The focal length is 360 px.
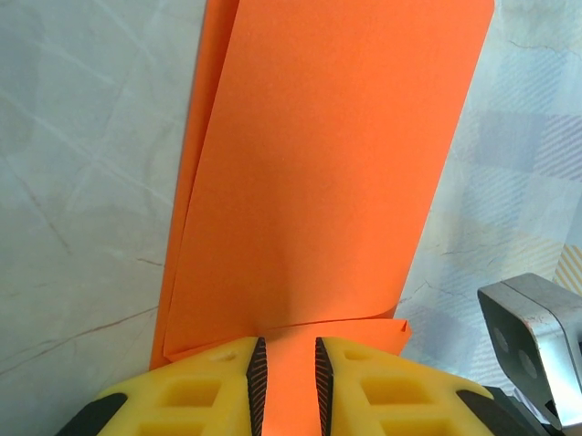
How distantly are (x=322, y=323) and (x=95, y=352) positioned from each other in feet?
0.212

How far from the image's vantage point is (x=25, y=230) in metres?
0.051

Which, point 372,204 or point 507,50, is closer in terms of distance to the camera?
point 372,204

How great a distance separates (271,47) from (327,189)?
3.7cm

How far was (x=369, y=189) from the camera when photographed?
0.105 m

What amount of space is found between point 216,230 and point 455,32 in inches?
3.97

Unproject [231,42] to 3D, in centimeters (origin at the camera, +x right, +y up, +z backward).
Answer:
(-1.1, 3.2, -6.5)

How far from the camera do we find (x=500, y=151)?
7.39 inches

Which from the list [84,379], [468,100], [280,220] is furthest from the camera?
[468,100]

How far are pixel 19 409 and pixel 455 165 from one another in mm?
157

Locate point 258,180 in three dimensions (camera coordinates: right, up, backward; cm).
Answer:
(-0.7, 0.8, -7.7)

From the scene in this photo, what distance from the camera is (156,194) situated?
0.209 feet

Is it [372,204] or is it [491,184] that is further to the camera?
[491,184]

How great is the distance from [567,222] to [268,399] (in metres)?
0.465

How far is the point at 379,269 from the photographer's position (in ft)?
0.402

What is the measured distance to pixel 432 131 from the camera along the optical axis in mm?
121

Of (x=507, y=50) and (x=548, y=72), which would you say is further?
(x=548, y=72)

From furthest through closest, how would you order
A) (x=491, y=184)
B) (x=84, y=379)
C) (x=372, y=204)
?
(x=491, y=184) > (x=372, y=204) > (x=84, y=379)

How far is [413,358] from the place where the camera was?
0.588 feet

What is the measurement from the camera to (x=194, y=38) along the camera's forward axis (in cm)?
6.1

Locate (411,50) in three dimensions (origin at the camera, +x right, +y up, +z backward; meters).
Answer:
(0.034, 0.047, -0.101)

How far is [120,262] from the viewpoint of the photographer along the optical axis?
0.204ft

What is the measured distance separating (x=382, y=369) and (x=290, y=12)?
0.239 ft
